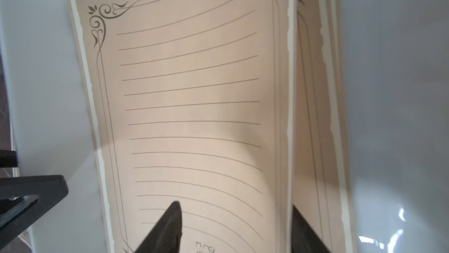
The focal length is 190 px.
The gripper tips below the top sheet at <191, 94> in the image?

yes

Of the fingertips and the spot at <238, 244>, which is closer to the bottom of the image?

the spot at <238, 244>

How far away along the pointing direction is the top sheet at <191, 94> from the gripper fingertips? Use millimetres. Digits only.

64

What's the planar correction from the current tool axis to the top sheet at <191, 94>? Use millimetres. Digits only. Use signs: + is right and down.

[-29, -30]

